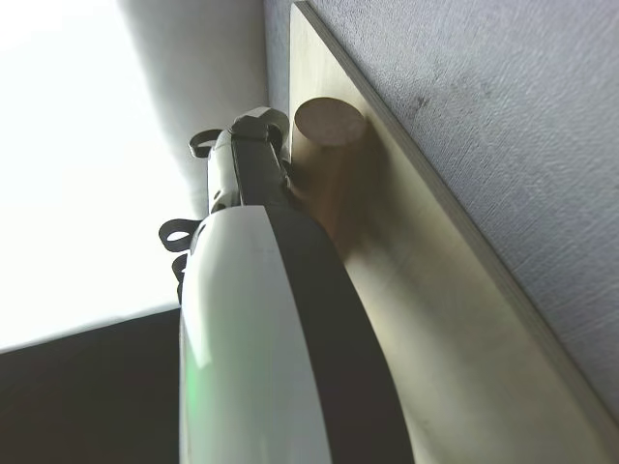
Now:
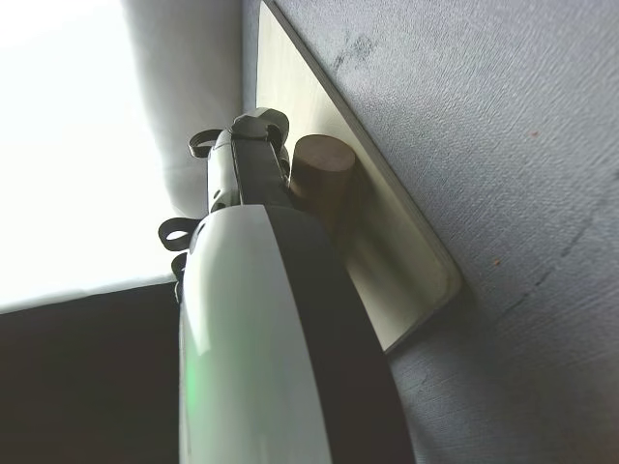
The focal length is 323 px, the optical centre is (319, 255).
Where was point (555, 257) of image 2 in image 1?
out of view
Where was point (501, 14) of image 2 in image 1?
out of view
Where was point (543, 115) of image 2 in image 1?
out of view
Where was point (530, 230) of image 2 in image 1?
out of view
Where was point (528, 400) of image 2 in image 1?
out of view
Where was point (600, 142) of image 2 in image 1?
out of view
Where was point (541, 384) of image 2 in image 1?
out of view
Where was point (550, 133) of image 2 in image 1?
out of view
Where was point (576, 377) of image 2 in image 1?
out of view
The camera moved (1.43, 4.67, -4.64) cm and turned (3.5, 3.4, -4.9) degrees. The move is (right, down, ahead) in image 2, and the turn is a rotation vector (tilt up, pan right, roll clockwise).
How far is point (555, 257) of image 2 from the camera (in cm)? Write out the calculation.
In image 1: out of view, so can't triangulate
Depth ≈ 7.2 cm
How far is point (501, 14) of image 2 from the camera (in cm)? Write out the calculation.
In image 1: out of view, so can't triangulate
Depth ≈ 7.2 cm
